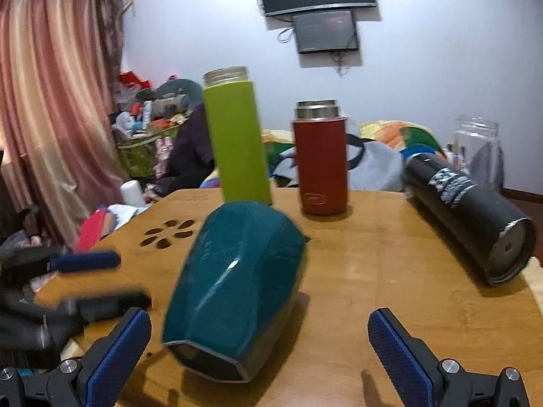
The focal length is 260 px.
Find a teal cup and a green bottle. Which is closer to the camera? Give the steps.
Teal cup: pixel (236, 283), depth ≈ 11.5 cm
Green bottle: pixel (240, 141), depth ≈ 28.4 cm
Comparison: 11.5 < 28.4
Closer to the camera: teal cup
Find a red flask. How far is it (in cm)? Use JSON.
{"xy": [322, 162], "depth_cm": 25.7}
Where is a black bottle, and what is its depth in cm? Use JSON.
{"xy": [469, 216], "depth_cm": 16.2}
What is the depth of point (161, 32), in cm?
153.1
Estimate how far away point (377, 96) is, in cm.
137.3
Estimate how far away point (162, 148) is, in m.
1.17
